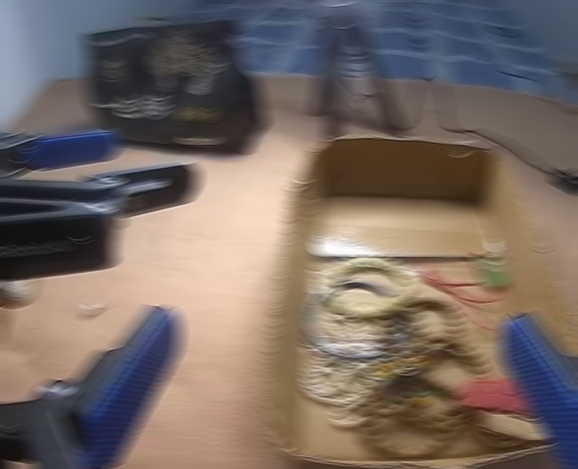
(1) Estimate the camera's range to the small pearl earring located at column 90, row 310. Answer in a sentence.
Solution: The camera is 30.5 centimetres from the small pearl earring located at column 90, row 310.
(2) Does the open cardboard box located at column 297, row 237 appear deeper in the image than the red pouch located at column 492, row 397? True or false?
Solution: true
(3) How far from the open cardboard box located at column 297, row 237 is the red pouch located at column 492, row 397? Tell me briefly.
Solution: Estimated: 16.9 centimetres.
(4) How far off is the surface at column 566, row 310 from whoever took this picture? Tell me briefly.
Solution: Roughly 19.6 centimetres from the viewpoint.
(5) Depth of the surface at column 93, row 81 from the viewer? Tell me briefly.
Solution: 44.7 centimetres.
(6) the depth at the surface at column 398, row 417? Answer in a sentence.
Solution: I'd say 21.7 centimetres.
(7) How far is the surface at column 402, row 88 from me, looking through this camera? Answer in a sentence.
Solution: The surface at column 402, row 88 sits about 53.2 centimetres away.
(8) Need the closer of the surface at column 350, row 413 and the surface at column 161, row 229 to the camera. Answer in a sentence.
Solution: It looks like the surface at column 350, row 413 is nearer.
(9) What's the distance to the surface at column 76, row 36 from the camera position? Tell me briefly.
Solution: 68.6 centimetres from the camera.
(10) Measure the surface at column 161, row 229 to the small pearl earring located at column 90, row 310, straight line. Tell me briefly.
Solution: Looks like 10.7 centimetres.
